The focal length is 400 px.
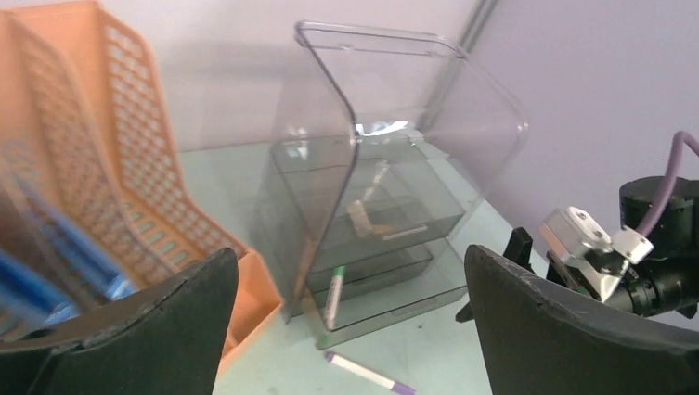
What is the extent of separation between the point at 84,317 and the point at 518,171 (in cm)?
89.2

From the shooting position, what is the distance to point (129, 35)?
0.419 m

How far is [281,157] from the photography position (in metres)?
0.486

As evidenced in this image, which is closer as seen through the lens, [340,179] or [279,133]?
[340,179]

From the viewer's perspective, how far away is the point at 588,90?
73.3 centimetres

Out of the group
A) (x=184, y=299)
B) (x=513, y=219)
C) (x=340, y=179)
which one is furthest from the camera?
(x=513, y=219)

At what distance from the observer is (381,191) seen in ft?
1.332

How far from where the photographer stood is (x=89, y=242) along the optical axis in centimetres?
34.5

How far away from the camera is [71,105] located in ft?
1.272

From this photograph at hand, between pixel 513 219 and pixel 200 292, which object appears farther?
pixel 513 219

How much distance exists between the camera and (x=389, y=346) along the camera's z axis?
0.556 meters

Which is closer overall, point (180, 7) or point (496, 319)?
point (496, 319)

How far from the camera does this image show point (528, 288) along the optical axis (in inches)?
3.82

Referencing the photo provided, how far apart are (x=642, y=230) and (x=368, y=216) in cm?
24.4

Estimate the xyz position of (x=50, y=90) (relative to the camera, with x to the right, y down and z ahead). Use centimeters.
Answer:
(-29.5, -10.6, 39.5)

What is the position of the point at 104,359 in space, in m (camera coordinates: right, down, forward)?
(-0.044, 0.029, 0.070)

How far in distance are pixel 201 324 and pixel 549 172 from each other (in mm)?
840

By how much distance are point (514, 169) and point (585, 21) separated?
30.6 centimetres

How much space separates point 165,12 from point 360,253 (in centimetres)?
41.5

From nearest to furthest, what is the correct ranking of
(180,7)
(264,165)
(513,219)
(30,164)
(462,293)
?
(30,164) → (180,7) → (462,293) → (264,165) → (513,219)

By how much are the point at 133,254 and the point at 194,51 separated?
0.312 m

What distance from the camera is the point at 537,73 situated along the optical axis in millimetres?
799

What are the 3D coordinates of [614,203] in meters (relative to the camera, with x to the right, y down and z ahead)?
(0.491, 0.011, 0.730)
